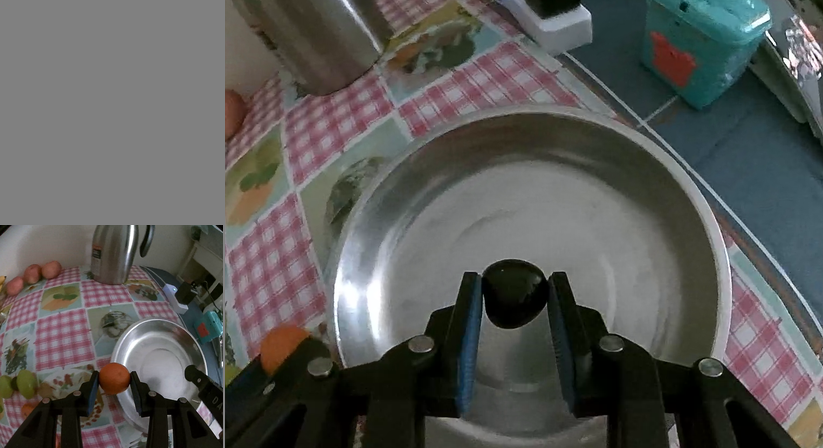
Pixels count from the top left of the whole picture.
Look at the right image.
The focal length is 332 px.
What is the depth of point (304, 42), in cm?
25.3
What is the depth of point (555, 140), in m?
0.214
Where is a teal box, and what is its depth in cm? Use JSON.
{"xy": [702, 32], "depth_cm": 16.3}
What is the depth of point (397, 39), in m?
0.327
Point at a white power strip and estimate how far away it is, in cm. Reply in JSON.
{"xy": [566, 30], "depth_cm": 25.2}
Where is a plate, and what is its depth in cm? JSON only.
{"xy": [427, 172], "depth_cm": 22.2}
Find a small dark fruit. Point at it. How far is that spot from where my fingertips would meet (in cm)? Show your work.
Where the fingertips would meet: at (513, 288), depth ≈ 12.9 cm
Small dark fruit: at (514, 300), depth ≈ 11.4 cm
Forward = object depth − fingertip depth = 11.4 − 12.9 = -1.5 cm
Right of the fingertips ≈ 0.0 cm
Down from the fingertips ≈ 0.0 cm
Total distance = √(forward² + right² + down²) = √((-1.5)² + 0.0² + 0.0²) = 1.5 cm
